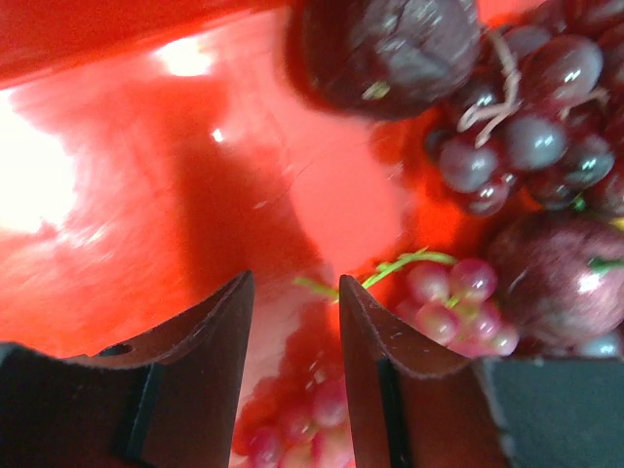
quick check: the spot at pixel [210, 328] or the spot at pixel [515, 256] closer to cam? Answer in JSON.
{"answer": "spot at pixel [210, 328]"}
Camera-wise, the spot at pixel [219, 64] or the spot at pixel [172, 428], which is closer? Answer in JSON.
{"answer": "spot at pixel [172, 428]"}
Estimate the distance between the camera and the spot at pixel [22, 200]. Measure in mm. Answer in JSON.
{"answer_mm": 120}
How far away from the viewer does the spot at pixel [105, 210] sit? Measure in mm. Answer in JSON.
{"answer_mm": 129}
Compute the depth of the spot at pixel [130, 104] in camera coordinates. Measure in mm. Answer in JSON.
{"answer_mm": 121}
